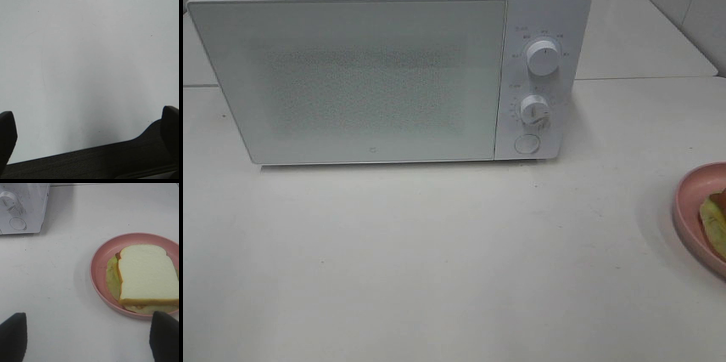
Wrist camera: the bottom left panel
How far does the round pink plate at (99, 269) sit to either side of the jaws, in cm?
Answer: Roughly 3.0 centimeters right for the round pink plate at (99, 269).
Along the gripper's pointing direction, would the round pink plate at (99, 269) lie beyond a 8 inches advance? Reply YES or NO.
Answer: YES
